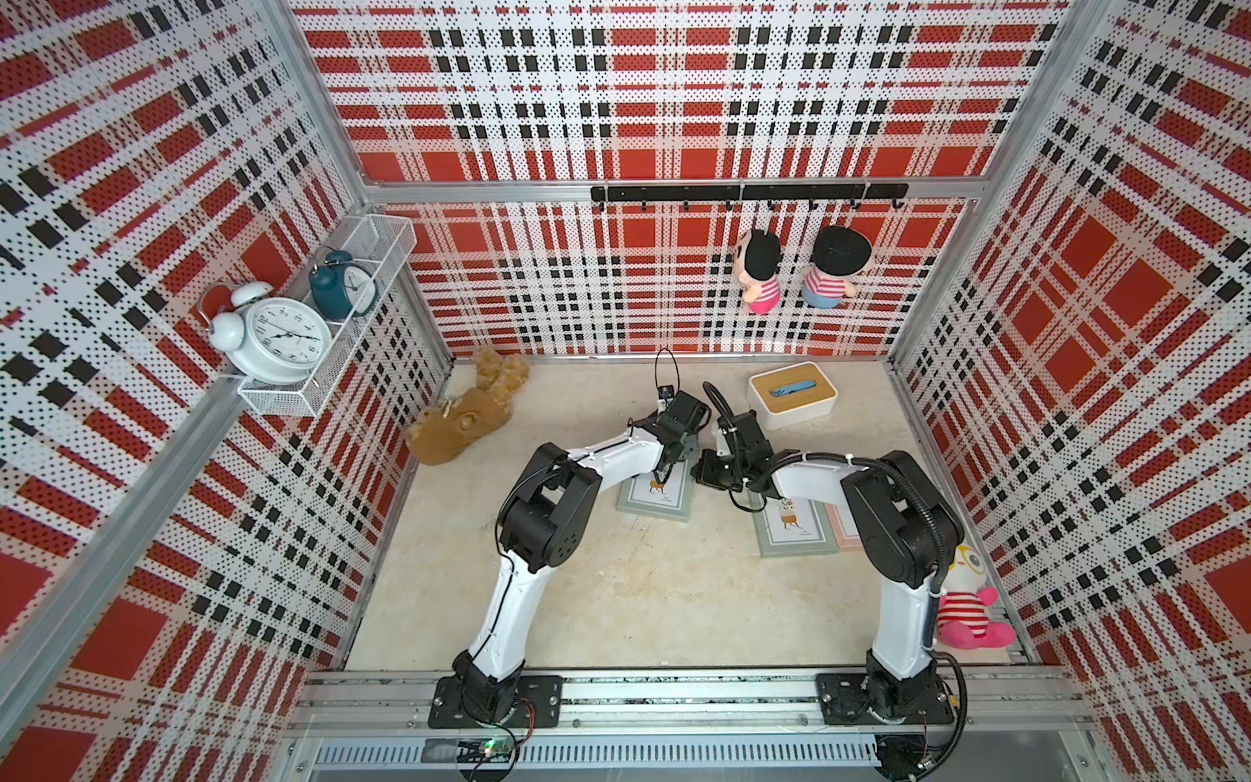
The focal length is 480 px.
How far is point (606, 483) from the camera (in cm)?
63.1
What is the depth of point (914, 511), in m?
0.55
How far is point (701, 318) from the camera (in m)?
1.22
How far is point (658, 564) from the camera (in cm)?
89.5
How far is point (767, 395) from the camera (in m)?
1.09
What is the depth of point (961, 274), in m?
1.03
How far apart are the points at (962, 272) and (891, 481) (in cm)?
69.2
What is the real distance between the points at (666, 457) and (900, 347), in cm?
80.0
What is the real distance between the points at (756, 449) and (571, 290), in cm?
60.6
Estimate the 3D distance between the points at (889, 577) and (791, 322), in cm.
79.8
